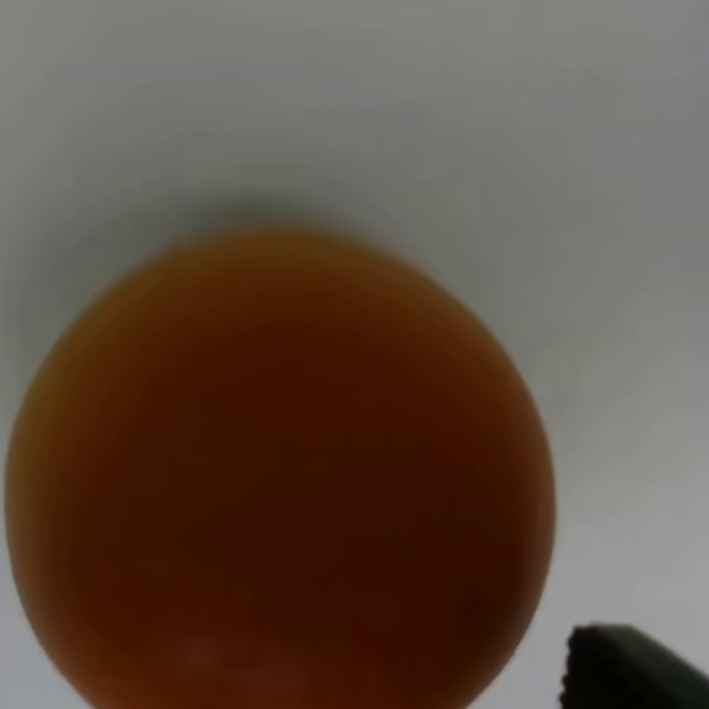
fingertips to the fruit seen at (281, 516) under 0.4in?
Nope
